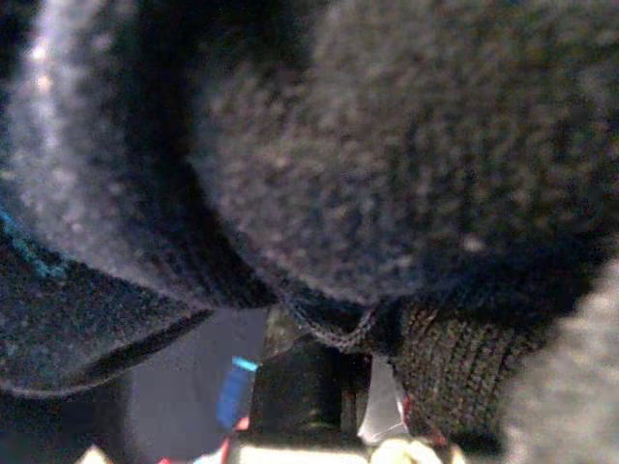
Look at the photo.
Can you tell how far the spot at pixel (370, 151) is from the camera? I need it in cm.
5.3 cm.
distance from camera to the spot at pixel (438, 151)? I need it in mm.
50 mm.
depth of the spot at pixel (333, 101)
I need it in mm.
52 mm.
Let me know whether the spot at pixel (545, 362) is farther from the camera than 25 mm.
Yes.
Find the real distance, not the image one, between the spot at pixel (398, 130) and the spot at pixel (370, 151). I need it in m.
0.005 m.
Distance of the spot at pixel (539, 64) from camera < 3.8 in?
Yes.
